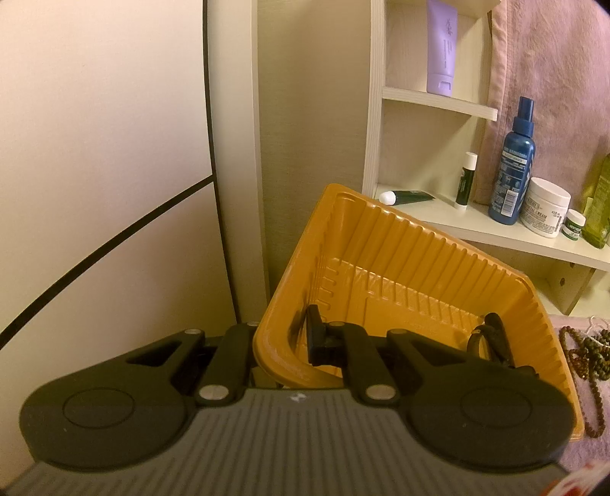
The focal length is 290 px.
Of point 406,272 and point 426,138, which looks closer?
point 406,272

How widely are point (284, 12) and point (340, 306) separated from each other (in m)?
0.358

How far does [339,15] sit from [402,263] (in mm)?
308

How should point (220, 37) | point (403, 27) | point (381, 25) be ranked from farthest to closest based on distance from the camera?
point (220, 37) > point (403, 27) > point (381, 25)

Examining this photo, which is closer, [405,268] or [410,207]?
[405,268]

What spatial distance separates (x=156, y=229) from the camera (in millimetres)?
297

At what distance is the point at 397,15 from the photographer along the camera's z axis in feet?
0.815

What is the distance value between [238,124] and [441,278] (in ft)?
1.006

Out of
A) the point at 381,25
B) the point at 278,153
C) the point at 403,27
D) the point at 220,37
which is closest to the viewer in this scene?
the point at 381,25

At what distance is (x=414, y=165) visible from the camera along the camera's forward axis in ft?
1.125

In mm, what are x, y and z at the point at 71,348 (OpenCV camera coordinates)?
(-214, 99, 191)

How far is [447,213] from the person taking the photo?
29.9cm

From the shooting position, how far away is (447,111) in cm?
29.1

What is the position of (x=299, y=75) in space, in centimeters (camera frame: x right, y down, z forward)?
(0.2, -22.0, 32.9)

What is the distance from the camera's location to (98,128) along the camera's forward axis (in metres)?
0.193

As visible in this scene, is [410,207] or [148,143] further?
[410,207]

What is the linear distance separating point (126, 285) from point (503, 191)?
435 millimetres

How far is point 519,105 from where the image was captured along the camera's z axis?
217mm

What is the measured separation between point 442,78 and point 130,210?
1.135 feet

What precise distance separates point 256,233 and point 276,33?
29.4 centimetres

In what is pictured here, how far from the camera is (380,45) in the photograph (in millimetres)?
205

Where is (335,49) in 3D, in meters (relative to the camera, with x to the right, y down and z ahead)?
(0.048, -0.243, 0.298)

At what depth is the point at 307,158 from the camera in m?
0.394
